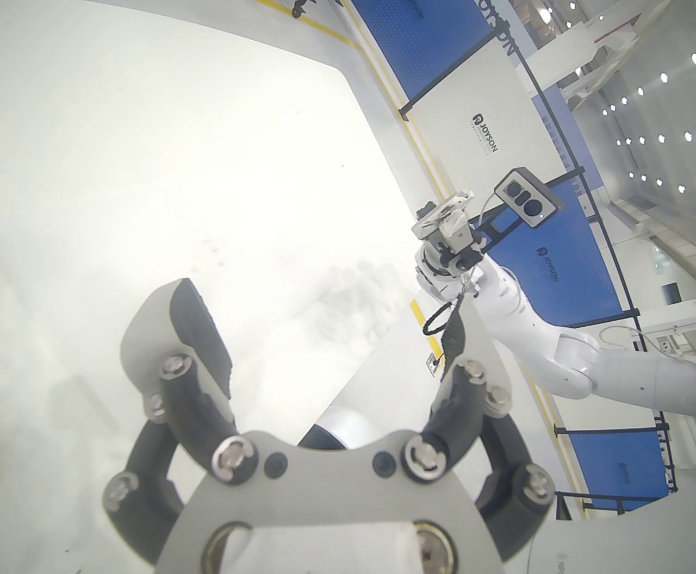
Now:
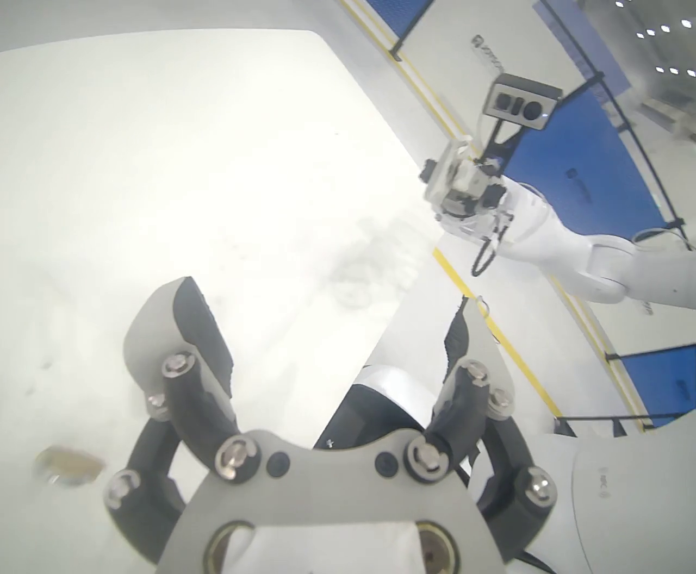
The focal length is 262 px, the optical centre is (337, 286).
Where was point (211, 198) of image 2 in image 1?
[201, 194]
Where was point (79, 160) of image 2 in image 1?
[65, 119]
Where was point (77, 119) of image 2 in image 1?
[78, 79]
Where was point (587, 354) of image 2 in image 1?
[538, 424]
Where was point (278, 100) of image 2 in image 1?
[292, 120]
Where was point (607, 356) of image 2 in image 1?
[555, 429]
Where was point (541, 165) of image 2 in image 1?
[516, 239]
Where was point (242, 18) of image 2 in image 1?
[272, 45]
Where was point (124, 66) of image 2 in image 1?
[145, 43]
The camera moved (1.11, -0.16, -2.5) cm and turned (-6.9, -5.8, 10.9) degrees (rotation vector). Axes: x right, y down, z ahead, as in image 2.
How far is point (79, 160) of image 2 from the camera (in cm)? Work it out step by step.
Match in image 1: (65, 119)
Lens distortion: too large to triangulate
Depth by eye ≈ 26.2 cm
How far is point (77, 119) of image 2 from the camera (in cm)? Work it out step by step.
Match in image 1: (78, 79)
Lens distortion: too large to triangulate
Depth by eye ≈ 27.2 cm
